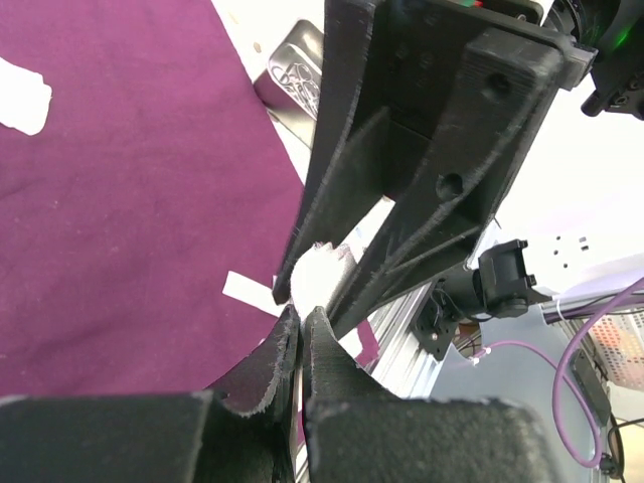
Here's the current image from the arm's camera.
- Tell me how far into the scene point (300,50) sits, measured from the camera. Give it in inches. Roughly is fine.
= 21
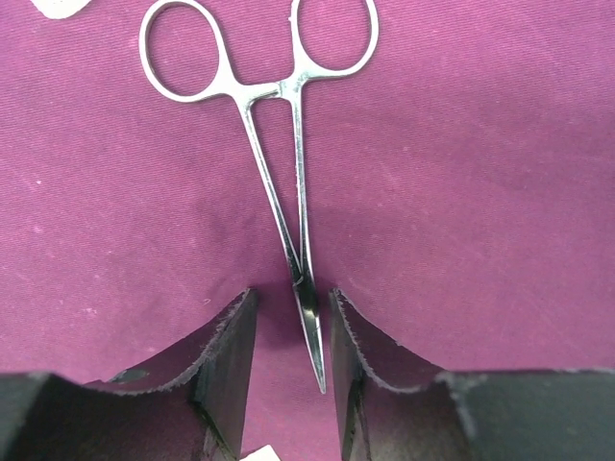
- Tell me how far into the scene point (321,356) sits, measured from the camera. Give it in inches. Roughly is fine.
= 6
